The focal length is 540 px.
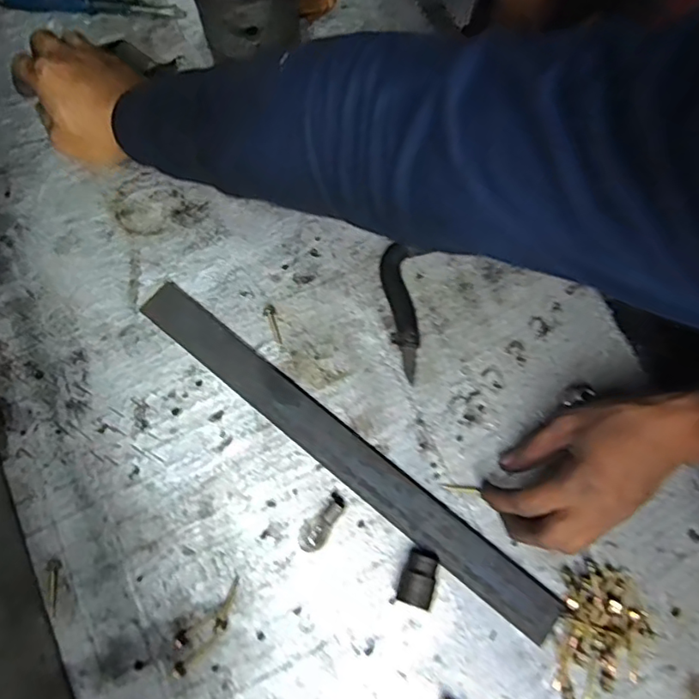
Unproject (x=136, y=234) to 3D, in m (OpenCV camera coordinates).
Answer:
(-0.206, -0.111, 0.527)

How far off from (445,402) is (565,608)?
19.0 centimetres

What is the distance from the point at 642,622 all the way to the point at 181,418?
0.42m

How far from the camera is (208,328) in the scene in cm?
49.3

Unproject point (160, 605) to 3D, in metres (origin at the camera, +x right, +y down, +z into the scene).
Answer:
(-0.154, 0.208, 0.441)

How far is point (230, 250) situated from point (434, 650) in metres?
0.39

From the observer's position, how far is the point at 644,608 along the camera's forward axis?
44.2 centimetres

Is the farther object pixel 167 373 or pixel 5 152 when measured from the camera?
pixel 5 152

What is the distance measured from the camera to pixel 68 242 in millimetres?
525

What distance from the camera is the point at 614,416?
1.285 feet

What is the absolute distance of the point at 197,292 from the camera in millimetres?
511

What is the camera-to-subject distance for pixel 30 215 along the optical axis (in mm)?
533

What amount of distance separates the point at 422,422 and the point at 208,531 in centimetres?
20.5

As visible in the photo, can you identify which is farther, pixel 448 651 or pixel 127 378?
pixel 127 378

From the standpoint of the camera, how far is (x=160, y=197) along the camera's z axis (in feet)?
1.76

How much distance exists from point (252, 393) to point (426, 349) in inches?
6.38

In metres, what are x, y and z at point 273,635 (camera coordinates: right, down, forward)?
(-0.061, 0.230, 0.436)

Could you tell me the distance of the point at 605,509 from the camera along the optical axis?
1.229 ft

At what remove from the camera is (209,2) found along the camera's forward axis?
1.480 ft

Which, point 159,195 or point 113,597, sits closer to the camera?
point 113,597

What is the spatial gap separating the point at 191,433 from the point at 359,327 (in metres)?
0.18
